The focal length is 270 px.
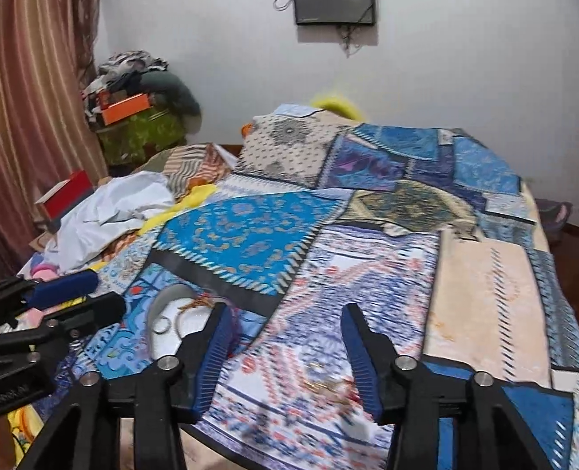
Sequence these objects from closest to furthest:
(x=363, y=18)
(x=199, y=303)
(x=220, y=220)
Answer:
(x=199, y=303)
(x=220, y=220)
(x=363, y=18)

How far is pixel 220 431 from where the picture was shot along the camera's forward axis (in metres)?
0.149

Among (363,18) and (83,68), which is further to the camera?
(83,68)

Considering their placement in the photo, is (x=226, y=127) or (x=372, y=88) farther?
(x=226, y=127)

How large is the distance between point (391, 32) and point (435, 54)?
24.2 cm

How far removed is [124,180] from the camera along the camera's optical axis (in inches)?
34.53

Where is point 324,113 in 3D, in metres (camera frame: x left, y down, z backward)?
(-0.112, -0.381, -0.799)

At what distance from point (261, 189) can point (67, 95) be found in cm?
168.2

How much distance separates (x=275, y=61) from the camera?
129.7 cm

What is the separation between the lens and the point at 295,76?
4.338 feet

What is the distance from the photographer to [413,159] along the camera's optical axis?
0.669m

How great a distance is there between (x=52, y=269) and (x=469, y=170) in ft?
3.784

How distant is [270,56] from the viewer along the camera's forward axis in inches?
50.45

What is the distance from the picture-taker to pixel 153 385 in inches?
2.43

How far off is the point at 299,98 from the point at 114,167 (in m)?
1.255

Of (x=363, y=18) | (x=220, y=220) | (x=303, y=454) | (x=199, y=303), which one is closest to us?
(x=303, y=454)

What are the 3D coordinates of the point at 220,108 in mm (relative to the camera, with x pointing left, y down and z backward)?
(431, -802, -1573)

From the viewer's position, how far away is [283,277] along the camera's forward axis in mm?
327

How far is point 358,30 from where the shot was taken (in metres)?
1.061

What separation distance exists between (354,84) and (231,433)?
1.496 m

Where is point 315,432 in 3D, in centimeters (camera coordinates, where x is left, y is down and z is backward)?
(-1.9, 13.5, -15.2)

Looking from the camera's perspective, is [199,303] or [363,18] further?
[363,18]

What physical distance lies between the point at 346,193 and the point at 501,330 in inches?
14.25
